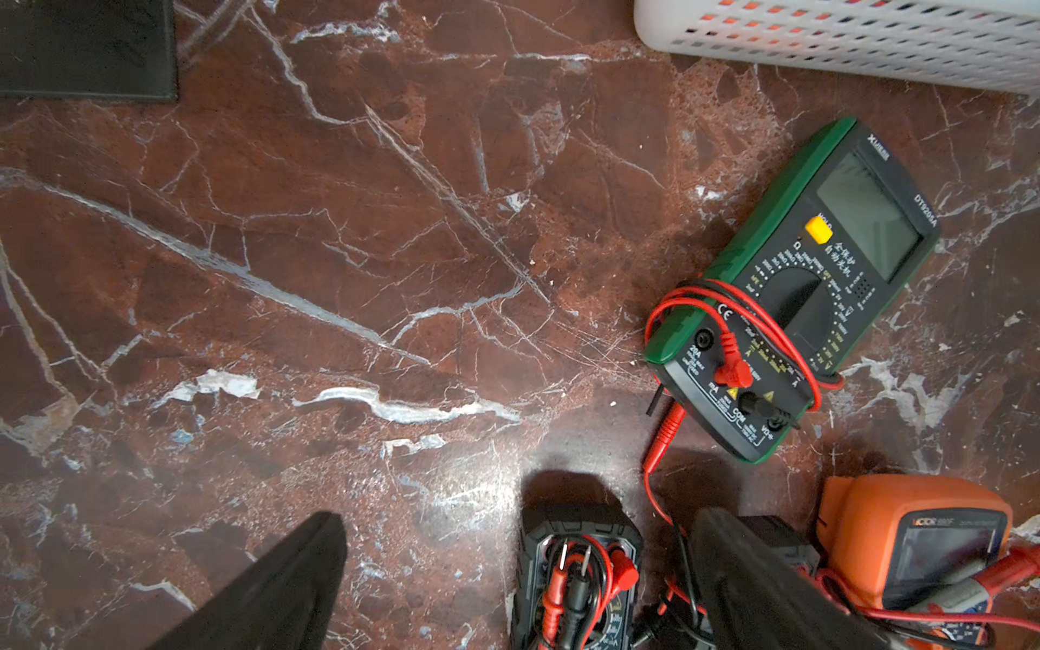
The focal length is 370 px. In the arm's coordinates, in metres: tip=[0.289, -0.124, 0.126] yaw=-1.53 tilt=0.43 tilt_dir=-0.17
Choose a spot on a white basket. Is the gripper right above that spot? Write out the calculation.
White basket: pixel (904, 50)
Going straight down, the gripper lands at: (497, 406)
Offset right in the picture ~ 0.194 m
Offset up in the picture ~ 0.168 m
Picture right, in the arm's axes = (cos(yaw), sin(yaw)) = (cos(-1.53), sin(-1.53)) = (0.041, -0.999)
Picture up, in the arm's axes = (-sin(yaw), cos(yaw)) = (0.999, 0.041)
Move = offset right * picture right + offset up * picture up = 0.194 * (0.041, -0.999) + 0.168 * (0.999, 0.041) = (0.176, -0.187) m
New position = tip + move = (0.289, -0.124) + (0.176, -0.187) = (0.465, -0.311) m
Distance to move = sqrt(0.176**2 + (-0.187)**2) = 0.257 m
Lined up (within 0.02 m)? 0.257 >= 0.02, so no
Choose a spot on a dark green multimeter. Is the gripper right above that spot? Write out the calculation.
Dark green multimeter: pixel (839, 233)
Going straight down, the gripper lands at: (497, 406)
Offset right in the picture ~ 0.177 m
Offset up in the picture ~ 0.089 m
Picture right, in the arm's axes = (cos(yaw), sin(yaw)) = (cos(-1.53), sin(-1.53)) = (0.041, -0.999)
Picture up, in the arm's axes = (-sin(yaw), cos(yaw)) = (0.999, 0.041)
Move = offset right * picture right + offset up * picture up = 0.177 * (0.041, -0.999) + 0.089 * (0.999, 0.041) = (0.096, -0.173) m
New position = tip + move = (0.289, -0.124) + (0.096, -0.173) = (0.385, -0.297) m
Distance to move = sqrt(0.096**2 + (-0.173)**2) = 0.198 m
Lined up (within 0.02 m)? 0.198 >= 0.02, so no
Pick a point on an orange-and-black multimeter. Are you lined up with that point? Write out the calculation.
Orange-and-black multimeter: pixel (908, 533)
Going straight down, the gripper lands at: (497, 406)
Offset right in the picture ~ 0.212 m
Offset up in the picture ~ -0.058 m
Picture right, in the arm's axes = (cos(yaw), sin(yaw)) = (cos(-1.53), sin(-1.53)) = (0.041, -0.999)
Picture up, in the arm's axes = (-sin(yaw), cos(yaw)) = (0.999, 0.041)
Move = offset right * picture right + offset up * picture up = 0.212 * (0.041, -0.999) + (-0.058) * (0.999, 0.041) = (-0.049, -0.214) m
New position = tip + move = (0.289, -0.124) + (-0.049, -0.214) = (0.240, -0.338) m
Distance to move = sqrt((-0.049)**2 + (-0.214)**2) = 0.220 m
Lined up (within 0.02 m)? 0.220 >= 0.02, so no
